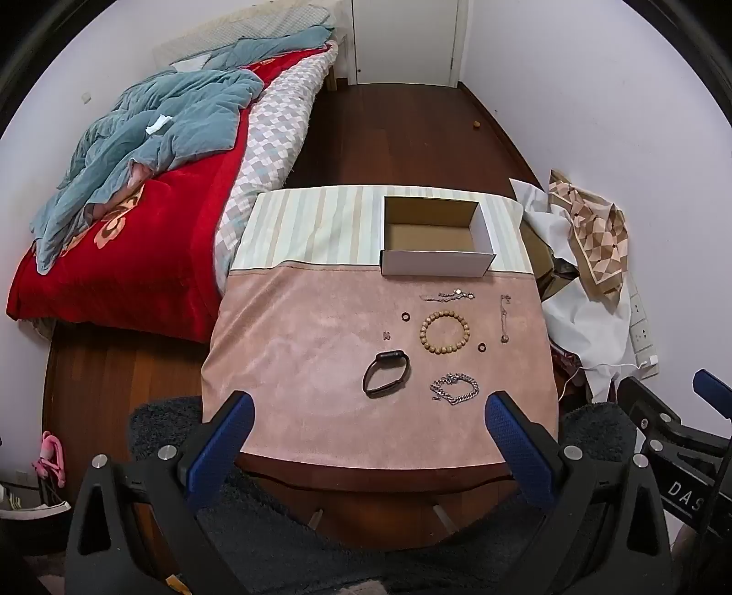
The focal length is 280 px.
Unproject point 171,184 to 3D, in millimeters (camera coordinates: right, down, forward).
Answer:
(-506, -324, 536)

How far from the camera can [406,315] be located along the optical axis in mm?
436

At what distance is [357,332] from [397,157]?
1.19 meters

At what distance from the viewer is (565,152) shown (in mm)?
834

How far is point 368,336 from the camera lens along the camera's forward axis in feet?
1.39

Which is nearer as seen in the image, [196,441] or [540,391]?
[196,441]

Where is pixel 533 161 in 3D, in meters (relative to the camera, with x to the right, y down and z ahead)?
(0.852, -0.768, 1.113)

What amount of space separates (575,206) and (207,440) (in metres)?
1.16

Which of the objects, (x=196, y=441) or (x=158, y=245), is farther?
(x=158, y=245)

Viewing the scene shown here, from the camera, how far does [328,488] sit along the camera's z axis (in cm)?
33.3

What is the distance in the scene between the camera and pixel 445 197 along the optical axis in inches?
21.37

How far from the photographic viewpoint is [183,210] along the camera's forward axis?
47.9 cm

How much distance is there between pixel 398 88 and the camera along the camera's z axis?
68.18 inches

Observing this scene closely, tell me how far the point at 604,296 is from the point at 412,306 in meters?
0.71

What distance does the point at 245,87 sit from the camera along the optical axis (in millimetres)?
652

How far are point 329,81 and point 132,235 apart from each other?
2056 mm

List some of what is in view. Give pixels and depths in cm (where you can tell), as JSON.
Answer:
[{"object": "pink tablecloth", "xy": [293, 366], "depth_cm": 40.3}, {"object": "tiny earring", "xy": [387, 335], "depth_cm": 41.8}, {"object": "black smartwatch", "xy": [385, 372], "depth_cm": 39.9}, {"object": "thin silver chain", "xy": [451, 295]}, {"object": "bed", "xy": [151, 238], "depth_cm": 45.7}, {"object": "wooden bead bracelet", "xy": [445, 331]}]

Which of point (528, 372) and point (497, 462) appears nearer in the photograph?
point (497, 462)
